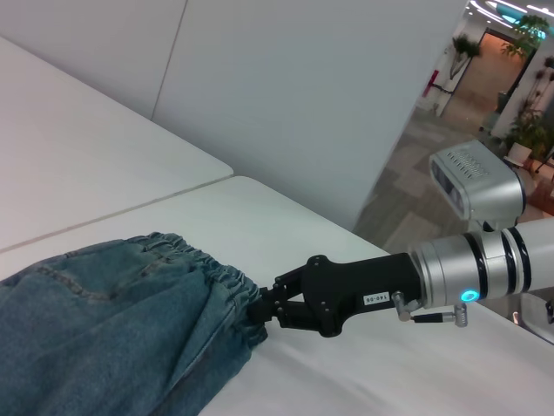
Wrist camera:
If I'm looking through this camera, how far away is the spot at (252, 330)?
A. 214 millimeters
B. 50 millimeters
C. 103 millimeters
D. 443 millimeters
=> D
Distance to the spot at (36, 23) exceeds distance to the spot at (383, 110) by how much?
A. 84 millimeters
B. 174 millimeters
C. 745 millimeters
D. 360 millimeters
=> B
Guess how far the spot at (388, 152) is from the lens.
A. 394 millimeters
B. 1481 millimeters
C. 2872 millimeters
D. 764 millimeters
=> D
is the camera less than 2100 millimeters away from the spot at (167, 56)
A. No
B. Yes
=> B
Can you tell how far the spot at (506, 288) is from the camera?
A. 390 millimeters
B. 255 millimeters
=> A
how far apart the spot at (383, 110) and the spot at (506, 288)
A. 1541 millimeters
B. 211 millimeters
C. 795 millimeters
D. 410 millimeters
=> D
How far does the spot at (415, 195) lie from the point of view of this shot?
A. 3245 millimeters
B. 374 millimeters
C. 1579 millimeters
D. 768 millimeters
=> A
